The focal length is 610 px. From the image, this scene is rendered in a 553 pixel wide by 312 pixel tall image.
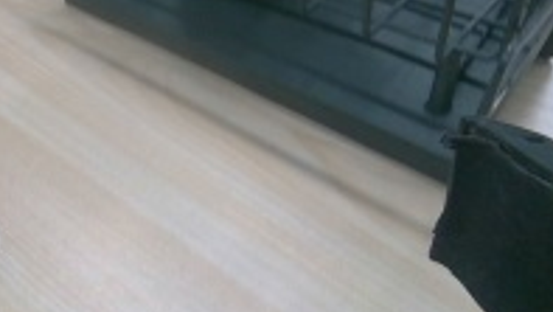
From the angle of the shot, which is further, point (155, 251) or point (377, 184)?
point (377, 184)

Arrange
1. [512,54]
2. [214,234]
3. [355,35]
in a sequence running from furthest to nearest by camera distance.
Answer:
[355,35] > [214,234] > [512,54]

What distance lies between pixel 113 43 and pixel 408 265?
177 mm

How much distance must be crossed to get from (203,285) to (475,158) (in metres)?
0.132

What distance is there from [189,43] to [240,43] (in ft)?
0.084

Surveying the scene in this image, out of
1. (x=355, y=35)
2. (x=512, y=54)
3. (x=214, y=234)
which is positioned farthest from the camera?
(x=355, y=35)

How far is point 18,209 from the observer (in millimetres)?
229

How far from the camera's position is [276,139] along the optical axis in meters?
0.257

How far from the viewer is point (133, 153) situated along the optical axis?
0.821ft

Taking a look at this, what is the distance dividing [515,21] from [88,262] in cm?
16.1

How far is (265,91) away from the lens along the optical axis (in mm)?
271

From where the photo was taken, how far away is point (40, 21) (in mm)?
317

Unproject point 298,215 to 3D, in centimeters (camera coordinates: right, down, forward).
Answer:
(0.7, 2.1, 23.1)

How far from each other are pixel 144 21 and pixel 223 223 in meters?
0.122

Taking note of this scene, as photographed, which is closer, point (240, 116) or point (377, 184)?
point (377, 184)

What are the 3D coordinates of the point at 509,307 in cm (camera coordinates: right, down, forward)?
(3.1, 2.1, 9.4)

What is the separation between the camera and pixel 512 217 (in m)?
0.091

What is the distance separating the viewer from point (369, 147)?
254mm

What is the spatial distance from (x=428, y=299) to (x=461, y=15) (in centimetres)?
11.3

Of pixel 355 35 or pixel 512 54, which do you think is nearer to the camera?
pixel 512 54

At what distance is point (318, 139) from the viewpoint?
0.258 meters

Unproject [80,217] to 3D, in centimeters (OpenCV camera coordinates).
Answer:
(-7.5, 2.4, 22.7)

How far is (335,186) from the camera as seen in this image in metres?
0.240
